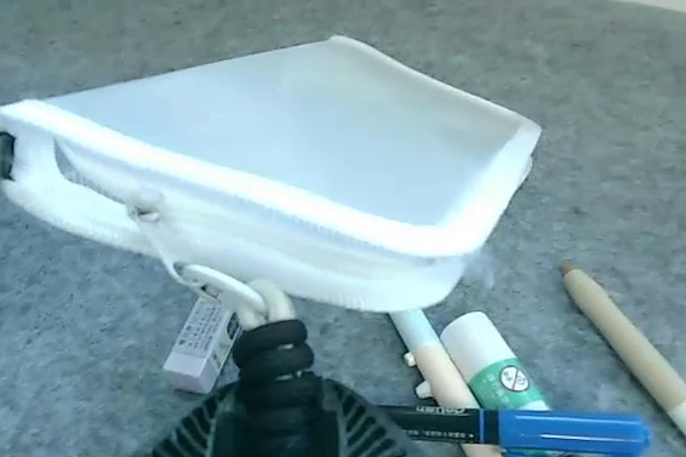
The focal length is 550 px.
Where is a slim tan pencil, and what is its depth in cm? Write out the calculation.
Location: (626, 346)
Edges: (618, 355), (643, 334)
Apparent size = √((643 − 618)² + (355 − 334)²) = 33 px
Physical size ≈ 1.2 cm
Distance from the camera = focal length × physical size / apparent size = 550 × 1.2 / 33 = 20.0 cm
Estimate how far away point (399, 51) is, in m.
0.341
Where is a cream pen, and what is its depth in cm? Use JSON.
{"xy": [432, 359], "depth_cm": 19.7}
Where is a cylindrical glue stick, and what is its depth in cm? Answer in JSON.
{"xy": [498, 370], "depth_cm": 18.5}
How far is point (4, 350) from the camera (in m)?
0.224
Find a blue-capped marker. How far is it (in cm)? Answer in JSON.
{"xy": [516, 429], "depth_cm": 16.3}
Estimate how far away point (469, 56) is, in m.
0.332
